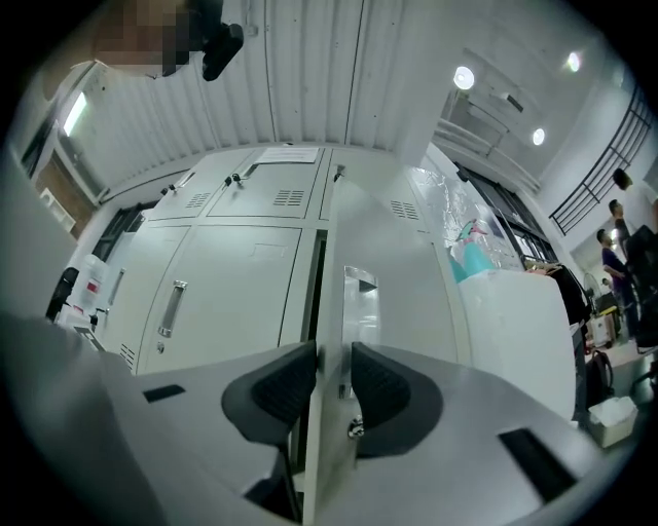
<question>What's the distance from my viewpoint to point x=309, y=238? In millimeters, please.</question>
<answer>304mm</answer>
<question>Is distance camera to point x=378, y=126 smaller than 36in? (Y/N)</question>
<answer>N</answer>
